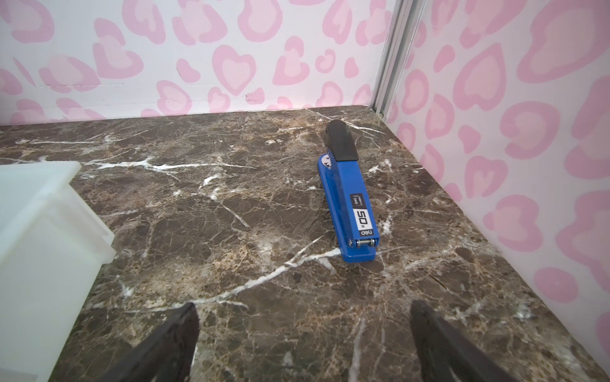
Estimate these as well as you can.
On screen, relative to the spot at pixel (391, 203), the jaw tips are lower.
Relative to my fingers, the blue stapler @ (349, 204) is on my right.
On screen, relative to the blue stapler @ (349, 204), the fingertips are lower.
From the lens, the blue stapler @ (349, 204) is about 19.8 cm away.
